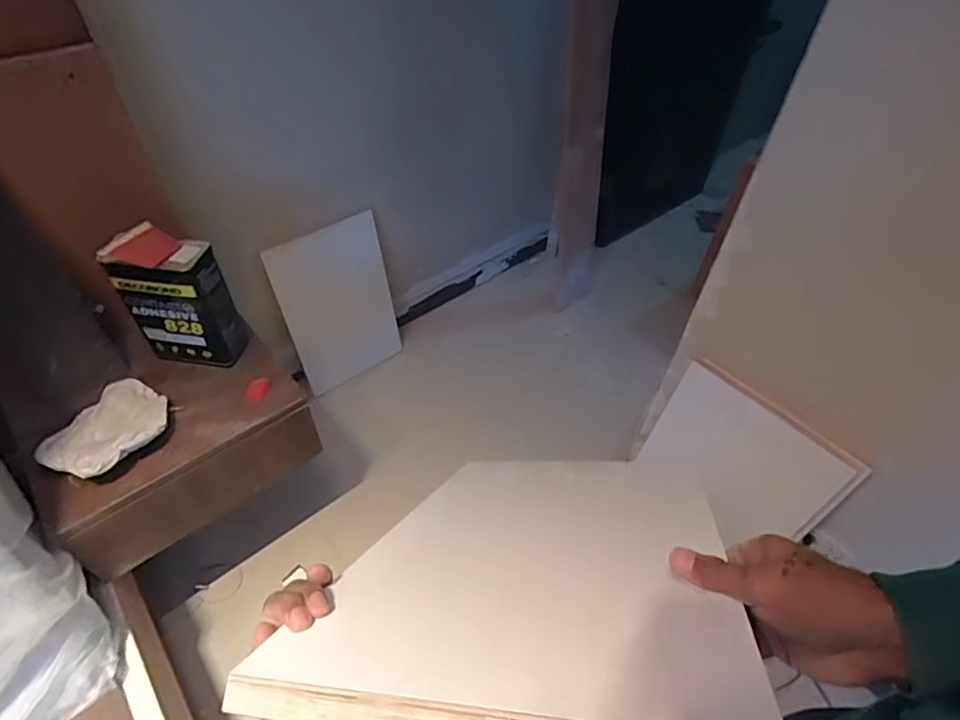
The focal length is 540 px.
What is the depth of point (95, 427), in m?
0.89
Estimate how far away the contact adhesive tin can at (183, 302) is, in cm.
98.3
